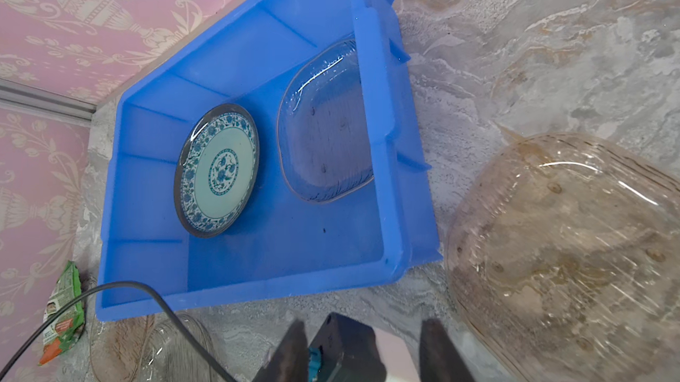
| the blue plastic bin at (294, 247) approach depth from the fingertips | 209 mm |
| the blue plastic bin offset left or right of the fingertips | 64 mm left |
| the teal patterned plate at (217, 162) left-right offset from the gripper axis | 175 mm left |
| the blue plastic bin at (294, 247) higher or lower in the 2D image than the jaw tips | higher |
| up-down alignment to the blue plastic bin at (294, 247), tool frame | 163 mm down |
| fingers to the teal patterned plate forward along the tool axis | 322 mm |
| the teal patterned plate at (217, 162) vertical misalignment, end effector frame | 137 mm down |
